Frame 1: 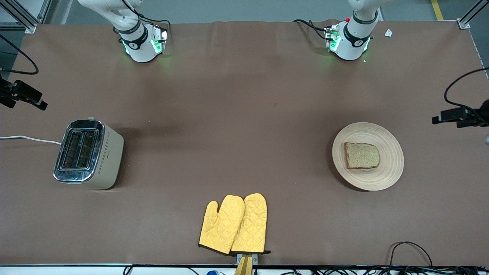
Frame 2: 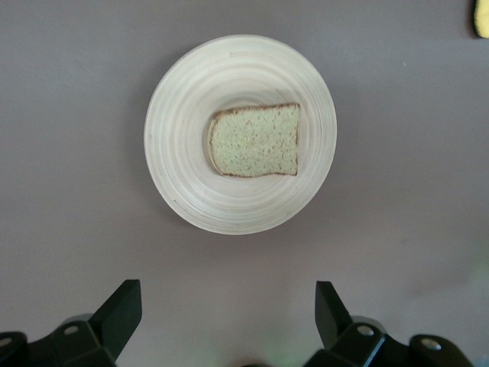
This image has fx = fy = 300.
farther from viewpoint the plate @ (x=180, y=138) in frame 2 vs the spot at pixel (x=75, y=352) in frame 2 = the plate @ (x=180, y=138) in frame 2
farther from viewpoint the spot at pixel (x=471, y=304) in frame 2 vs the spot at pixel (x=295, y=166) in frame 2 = the spot at pixel (x=471, y=304) in frame 2
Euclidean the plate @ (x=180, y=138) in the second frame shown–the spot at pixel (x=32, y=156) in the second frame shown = 203 millimetres
